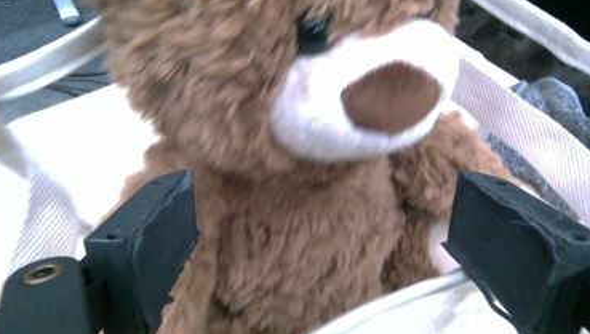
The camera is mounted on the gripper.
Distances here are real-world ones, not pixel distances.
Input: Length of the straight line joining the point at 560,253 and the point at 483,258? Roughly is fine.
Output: Looks like 2 centimeters.
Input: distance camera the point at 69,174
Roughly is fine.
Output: Depth: 32 centimeters.
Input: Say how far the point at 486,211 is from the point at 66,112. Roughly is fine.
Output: About 40 centimeters.
